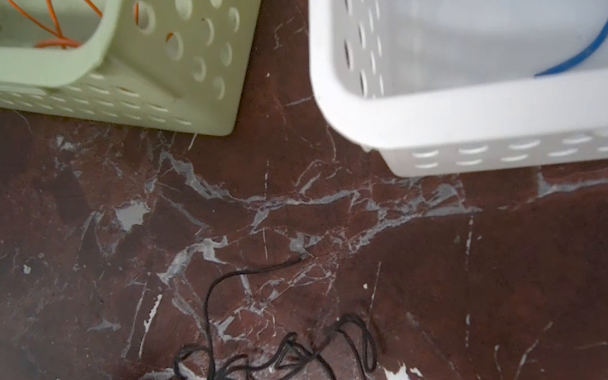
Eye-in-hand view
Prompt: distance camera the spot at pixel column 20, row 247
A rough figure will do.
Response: around 23 centimetres

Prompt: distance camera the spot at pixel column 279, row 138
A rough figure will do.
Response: around 19 centimetres

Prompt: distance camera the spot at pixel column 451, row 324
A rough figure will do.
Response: around 14 centimetres

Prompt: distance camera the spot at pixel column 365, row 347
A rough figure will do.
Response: around 15 centimetres

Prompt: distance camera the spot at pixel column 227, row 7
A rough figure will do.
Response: around 17 centimetres

